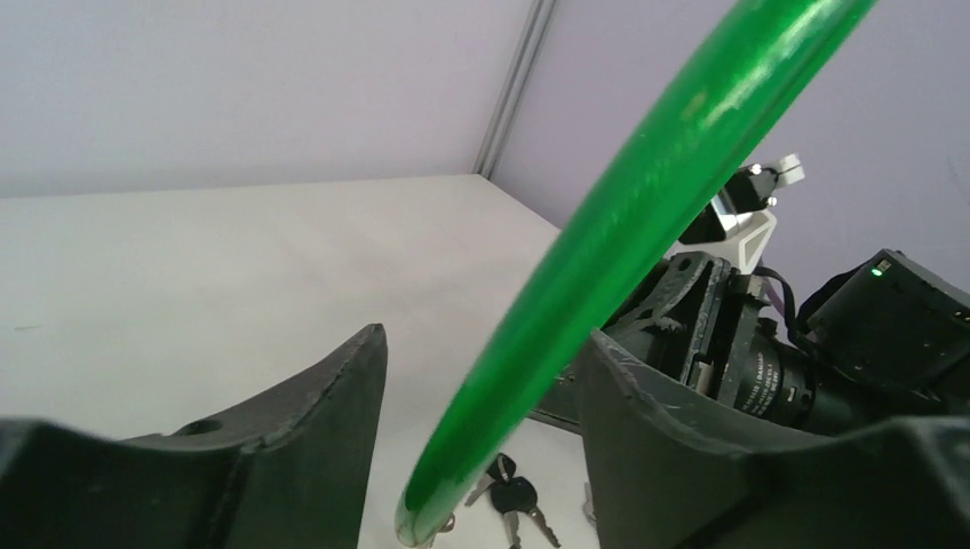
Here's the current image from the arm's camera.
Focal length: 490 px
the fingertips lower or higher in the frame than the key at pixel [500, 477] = higher
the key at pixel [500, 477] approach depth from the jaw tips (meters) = 0.032
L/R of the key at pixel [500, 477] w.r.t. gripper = right
